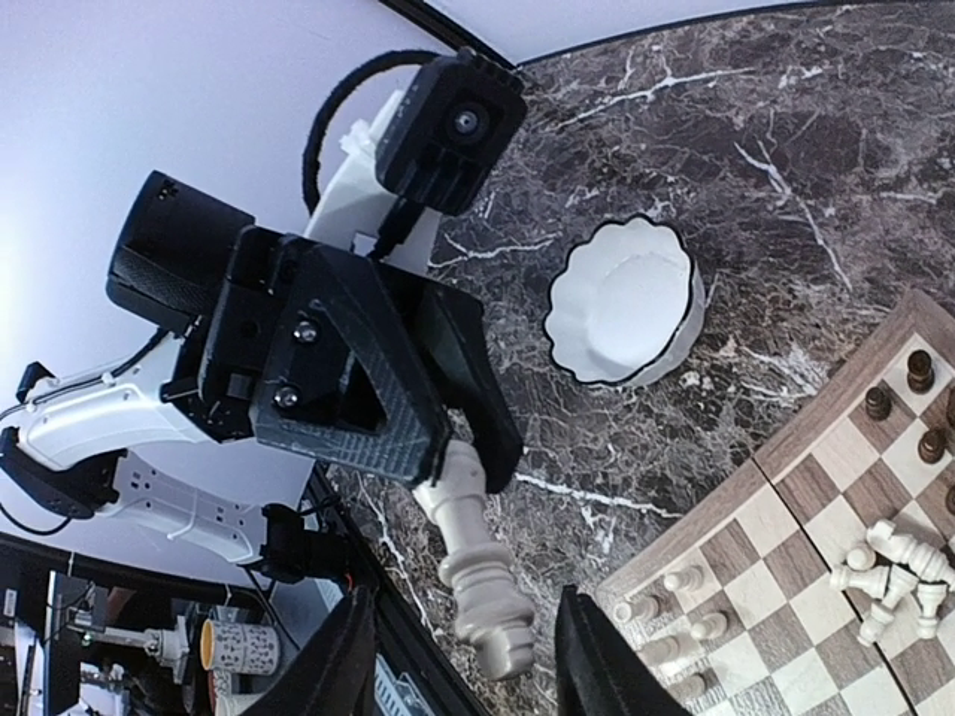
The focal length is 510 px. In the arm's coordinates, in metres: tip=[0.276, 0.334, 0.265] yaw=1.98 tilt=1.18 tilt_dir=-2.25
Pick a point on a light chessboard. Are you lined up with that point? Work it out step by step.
Light chessboard: pixel (840, 470)
Where the gripper would land if lowered vertically: (465, 618)
Offset right in the picture ~ 0.047 m
Offset up in the picture ~ 0.055 m
Picture right, in the arm's axes = (cos(yaw), sin(yaw)) = (cos(1.98), sin(1.98)) = (-0.398, 0.917)
Picture up, in the arm's axes = (-sin(yaw), cos(yaw)) = (-0.917, -0.398)
Move = offset right * picture right + offset up * picture up = 0.047 * (-0.398, 0.917) + 0.055 * (-0.917, -0.398) = (-0.069, 0.021) m
New position = tip + move = (0.276, 0.334) + (-0.069, 0.021) = (0.207, 0.355) m
Distance to move = sqrt((-0.069)**2 + 0.021**2) = 0.072 m
Lined up (within 0.02 m)? 0.072 >= 0.02, so no
